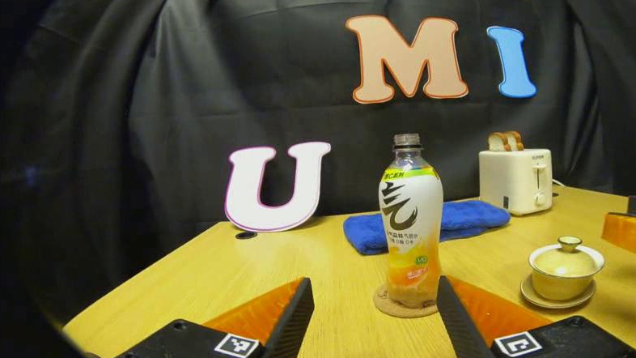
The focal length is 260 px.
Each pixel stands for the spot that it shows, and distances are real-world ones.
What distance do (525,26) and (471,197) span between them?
81.1 cm

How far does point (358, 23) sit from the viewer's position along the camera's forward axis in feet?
2.101

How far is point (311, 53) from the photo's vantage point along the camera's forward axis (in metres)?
0.669

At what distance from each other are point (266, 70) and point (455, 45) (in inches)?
23.16

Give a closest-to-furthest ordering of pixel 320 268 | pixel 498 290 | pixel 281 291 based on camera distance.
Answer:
pixel 281 291, pixel 498 290, pixel 320 268

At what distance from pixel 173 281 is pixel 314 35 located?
760 mm

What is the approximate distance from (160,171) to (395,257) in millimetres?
704

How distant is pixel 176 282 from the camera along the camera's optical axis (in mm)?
336

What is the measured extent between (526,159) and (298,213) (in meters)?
0.536

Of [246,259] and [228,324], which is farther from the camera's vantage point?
[246,259]

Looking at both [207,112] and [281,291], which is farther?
[207,112]

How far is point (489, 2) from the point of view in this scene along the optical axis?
0.591 m

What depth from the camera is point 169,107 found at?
66.2cm

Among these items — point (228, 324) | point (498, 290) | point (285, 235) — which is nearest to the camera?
point (228, 324)

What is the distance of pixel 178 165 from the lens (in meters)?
0.686

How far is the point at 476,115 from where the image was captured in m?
0.656

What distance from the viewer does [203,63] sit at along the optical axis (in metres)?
0.676

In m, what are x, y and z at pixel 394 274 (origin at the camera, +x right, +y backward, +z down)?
(0.072, -0.235, 0.110)

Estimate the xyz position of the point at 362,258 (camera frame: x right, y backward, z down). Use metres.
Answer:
(0.068, -0.398, 0.147)

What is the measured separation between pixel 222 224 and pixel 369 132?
1.655 ft

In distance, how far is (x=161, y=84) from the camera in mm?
645

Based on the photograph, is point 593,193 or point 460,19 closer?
point 593,193

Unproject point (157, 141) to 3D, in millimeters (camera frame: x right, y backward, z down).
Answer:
(-486, -657, -115)
